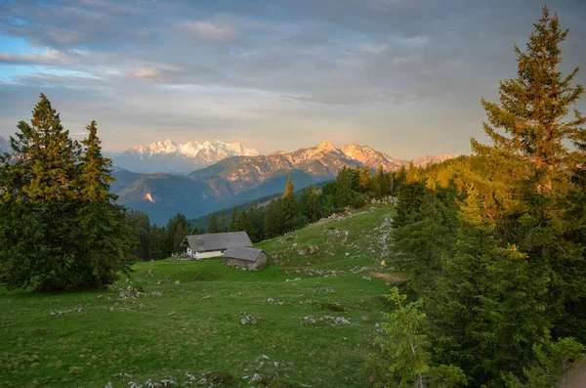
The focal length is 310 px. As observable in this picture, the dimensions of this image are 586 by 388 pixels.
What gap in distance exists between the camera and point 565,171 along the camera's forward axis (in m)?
18.3

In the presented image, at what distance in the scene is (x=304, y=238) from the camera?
7925 centimetres

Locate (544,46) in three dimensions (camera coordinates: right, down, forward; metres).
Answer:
(14.74, -8.65, 18.28)

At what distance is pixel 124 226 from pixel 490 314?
32385 millimetres

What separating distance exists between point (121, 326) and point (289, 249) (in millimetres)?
51704

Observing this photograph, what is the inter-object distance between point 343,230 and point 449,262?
6185cm

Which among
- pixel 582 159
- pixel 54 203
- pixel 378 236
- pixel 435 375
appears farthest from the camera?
pixel 378 236

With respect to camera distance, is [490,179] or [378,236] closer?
[490,179]

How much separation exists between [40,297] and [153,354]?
17.4m

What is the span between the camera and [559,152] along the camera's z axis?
17781 mm

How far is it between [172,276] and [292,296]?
27918 mm

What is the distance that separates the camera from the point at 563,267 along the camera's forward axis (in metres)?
16.0

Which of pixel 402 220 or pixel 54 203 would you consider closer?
pixel 54 203

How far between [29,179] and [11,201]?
2508 mm

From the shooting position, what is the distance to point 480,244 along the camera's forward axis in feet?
54.4

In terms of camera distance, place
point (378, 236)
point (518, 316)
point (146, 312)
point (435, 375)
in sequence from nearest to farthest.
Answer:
point (435, 375) < point (518, 316) < point (146, 312) < point (378, 236)

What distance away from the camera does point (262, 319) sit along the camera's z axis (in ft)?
85.0

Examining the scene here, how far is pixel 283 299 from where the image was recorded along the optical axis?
3544 cm

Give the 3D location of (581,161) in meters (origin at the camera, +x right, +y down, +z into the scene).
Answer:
(15.98, -1.78, 17.27)

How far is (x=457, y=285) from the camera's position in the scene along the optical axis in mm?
15359

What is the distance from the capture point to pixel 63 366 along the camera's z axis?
14828mm

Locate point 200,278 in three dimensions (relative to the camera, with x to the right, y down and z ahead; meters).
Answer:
(-17.08, 15.55, 57.72)

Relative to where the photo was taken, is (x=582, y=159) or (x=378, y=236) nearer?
(x=582, y=159)
